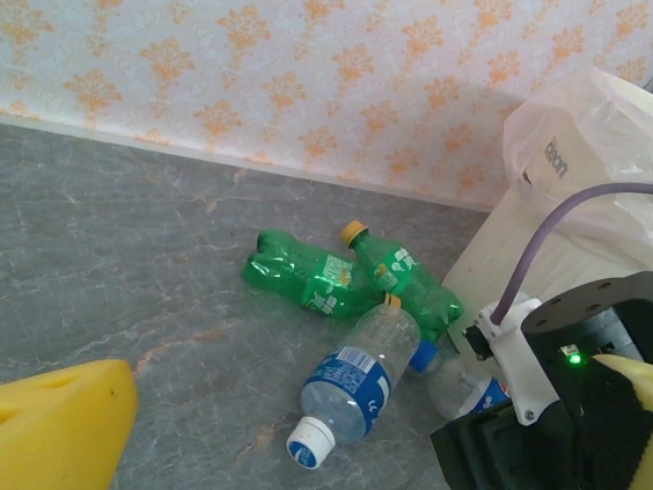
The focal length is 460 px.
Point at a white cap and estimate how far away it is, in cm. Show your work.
Pixel: (312, 440)
Endpoints: (298, 462), (323, 423)
Span in pixels = sqrt((323 - 298)^2 + (462 - 423)^2) = 46 px
True span: about 3.3 cm
Distance = focal length * true span / span in pixels = 460 * 3.3 / 46 = 33.0 cm
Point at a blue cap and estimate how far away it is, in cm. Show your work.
Pixel: (427, 350)
Endpoints: (415, 371), (431, 342)
Span in pixels = sqrt((431 - 415)^2 + (371 - 342)^2) = 33 px
True span: about 3.2 cm
Distance = focal length * true span / span in pixels = 460 * 3.2 / 33 = 44.6 cm
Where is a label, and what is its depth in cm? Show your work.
Pixel: (347, 368)
Endpoints: (325, 358), (383, 407)
Span in pixels = sqrt((383 - 325)^2 + (407 - 358)^2) = 76 px
True span: about 6.1 cm
Distance = focal length * true span / span in pixels = 460 * 6.1 / 76 = 36.9 cm
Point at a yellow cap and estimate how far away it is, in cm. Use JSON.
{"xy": [356, 228], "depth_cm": 53.2}
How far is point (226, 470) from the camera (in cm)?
33.1
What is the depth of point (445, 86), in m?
0.641
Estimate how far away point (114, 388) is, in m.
0.089
